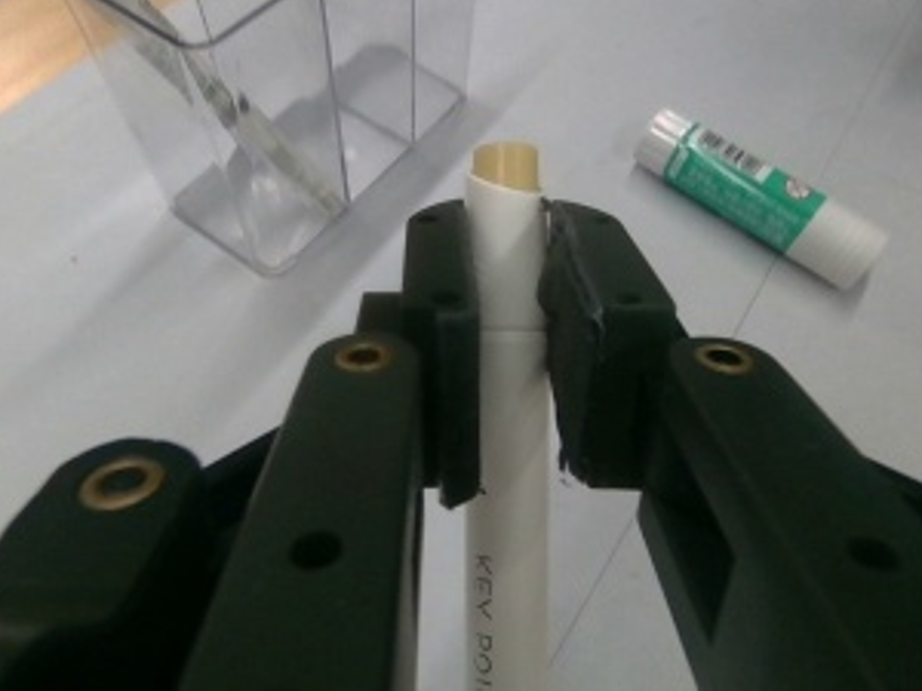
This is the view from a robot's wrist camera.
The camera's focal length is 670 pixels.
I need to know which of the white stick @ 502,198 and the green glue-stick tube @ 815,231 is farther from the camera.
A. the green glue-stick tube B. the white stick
A
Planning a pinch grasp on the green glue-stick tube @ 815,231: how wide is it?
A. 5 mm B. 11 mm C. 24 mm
C
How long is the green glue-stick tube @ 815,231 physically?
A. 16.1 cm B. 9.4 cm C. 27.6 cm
B
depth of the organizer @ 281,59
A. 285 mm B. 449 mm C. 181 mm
C
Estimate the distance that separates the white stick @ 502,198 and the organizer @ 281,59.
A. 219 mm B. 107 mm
B
